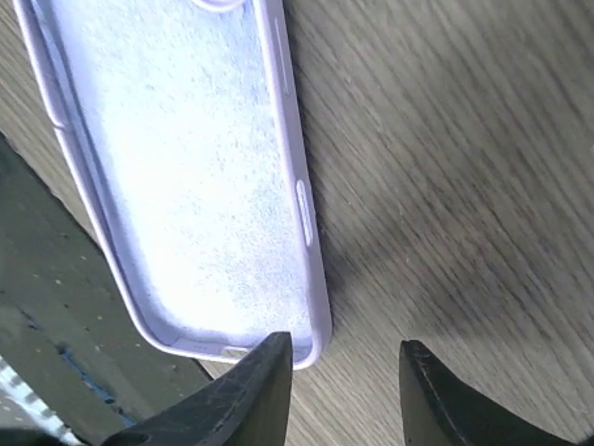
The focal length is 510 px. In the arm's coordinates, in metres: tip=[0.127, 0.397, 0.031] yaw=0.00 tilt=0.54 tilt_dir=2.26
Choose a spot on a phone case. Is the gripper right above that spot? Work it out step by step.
Phone case: pixel (165, 73)
Spot straight below the gripper: (362, 323)
Offset right in the picture ~ -0.059 m
Offset up in the picture ~ 0.072 m
Picture right, in the arm's axes = (cos(yaw), sin(yaw)) = (cos(0.00), sin(0.00)) = (1.000, 0.000)
Picture up, in the arm's axes = (-sin(yaw), cos(yaw)) = (0.000, 1.000)
Move = offset right * picture right + offset up * picture up = -0.059 * (1.000, 0.000) + 0.072 * (0.000, 1.000) = (-0.059, 0.072) m
Goal = tip + move = (0.127, 0.397) + (-0.059, 0.072) = (0.068, 0.469) m
Length of the move = sqrt((-0.059)**2 + 0.072**2) = 0.093 m
Lined up (within 0.02 m)? 0.093 >= 0.02, so no
